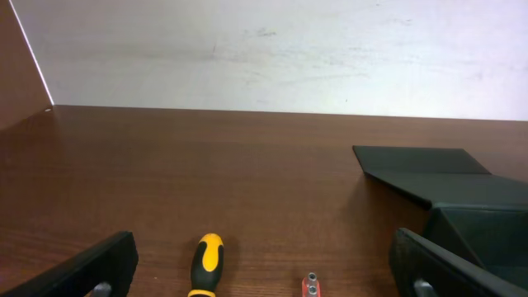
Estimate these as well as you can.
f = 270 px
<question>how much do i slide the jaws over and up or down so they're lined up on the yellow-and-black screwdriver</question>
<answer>5.2cm left, 13.0cm down.</answer>
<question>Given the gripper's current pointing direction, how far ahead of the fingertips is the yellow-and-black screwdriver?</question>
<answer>Approx. 10.7cm.</answer>
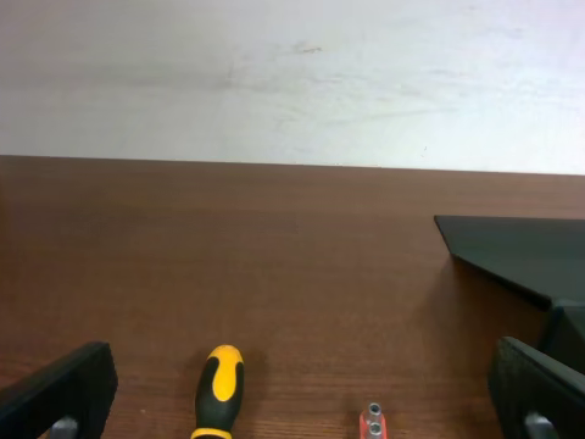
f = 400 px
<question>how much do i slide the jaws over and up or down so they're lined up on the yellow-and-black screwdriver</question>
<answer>5.2cm left, 13.0cm down.</answer>
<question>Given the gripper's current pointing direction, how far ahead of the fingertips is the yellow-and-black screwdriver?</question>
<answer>Approx. 10.7cm.</answer>
